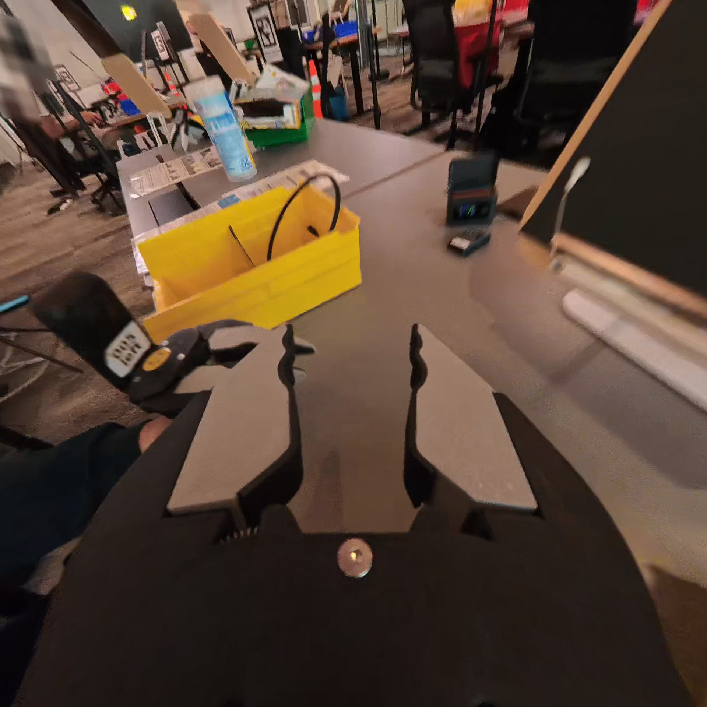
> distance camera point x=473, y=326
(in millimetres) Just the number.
368
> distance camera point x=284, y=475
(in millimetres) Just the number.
70
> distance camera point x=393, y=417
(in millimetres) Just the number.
309
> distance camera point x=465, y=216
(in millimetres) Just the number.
498
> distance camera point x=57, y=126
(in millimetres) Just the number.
2727
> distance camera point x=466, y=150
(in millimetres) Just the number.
2576
